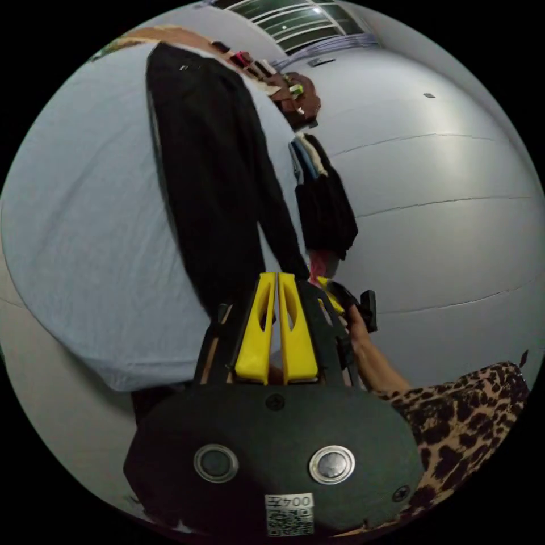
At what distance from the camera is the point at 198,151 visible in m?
0.254

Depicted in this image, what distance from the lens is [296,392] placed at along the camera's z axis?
49mm

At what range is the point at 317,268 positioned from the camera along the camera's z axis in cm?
85.5

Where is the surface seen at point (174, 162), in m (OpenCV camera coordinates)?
(-0.192, -0.218, 0.217)

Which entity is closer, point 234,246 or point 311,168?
point 234,246

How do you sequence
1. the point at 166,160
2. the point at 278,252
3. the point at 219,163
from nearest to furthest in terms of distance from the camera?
the point at 166,160 → the point at 219,163 → the point at 278,252

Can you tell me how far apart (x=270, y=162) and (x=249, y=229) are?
0.327 meters

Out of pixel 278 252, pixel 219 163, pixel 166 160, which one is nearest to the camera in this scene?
pixel 166 160

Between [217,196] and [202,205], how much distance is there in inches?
2.21

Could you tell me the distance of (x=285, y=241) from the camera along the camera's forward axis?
53.9 centimetres

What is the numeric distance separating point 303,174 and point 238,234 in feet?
2.158

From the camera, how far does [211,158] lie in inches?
11.23

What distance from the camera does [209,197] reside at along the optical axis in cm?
28.1

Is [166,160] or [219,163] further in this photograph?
[219,163]

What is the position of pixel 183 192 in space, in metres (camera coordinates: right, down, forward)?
(-0.172, -0.159, 0.242)

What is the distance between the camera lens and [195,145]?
0.801 feet

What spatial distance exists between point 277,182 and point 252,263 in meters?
0.341

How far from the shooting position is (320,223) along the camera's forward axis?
0.689 meters

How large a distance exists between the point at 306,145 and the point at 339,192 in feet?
1.207

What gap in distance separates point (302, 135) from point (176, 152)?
0.866 m

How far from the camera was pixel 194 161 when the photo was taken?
24.8cm

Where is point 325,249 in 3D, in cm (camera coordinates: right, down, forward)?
(26.2, -15.4, 81.6)
